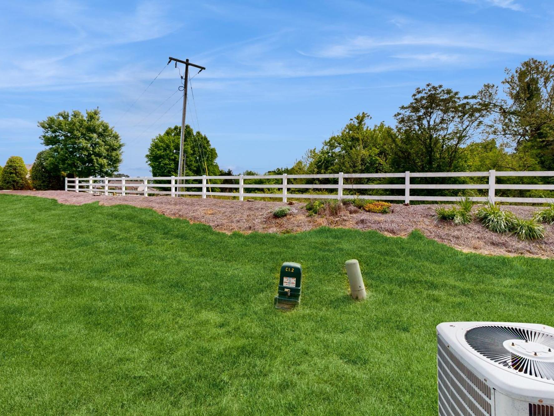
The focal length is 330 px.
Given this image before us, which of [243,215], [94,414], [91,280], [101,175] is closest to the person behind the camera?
[94,414]

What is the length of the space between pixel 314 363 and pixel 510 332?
220 centimetres

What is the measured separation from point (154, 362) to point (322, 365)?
1791mm

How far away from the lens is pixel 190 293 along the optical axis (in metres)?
5.63

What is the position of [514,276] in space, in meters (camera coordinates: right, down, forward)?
(4.23, 1.23, 5.78)

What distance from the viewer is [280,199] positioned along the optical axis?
53.3 feet

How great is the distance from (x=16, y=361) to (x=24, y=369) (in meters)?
0.27

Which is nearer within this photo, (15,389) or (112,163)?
(15,389)

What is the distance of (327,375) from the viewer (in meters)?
3.28

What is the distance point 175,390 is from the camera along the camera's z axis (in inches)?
124

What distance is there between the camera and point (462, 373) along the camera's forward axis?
1.50m

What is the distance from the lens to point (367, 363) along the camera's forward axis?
3.47 meters

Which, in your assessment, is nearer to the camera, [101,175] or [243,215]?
[243,215]

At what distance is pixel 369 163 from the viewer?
74.6 feet

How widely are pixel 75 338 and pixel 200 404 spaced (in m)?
2.22

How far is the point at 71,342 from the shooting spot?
410 centimetres

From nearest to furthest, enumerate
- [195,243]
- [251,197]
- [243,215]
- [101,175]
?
[195,243] → [243,215] → [251,197] → [101,175]

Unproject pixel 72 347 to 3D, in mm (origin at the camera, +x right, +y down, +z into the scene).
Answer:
(-2400, 1638, 3985)

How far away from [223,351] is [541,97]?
27962 mm

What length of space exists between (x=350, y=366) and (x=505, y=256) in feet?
16.6

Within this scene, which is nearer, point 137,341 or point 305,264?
point 137,341

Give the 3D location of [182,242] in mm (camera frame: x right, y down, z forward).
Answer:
(-2449, 892, 8729)

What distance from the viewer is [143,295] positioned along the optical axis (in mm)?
5603
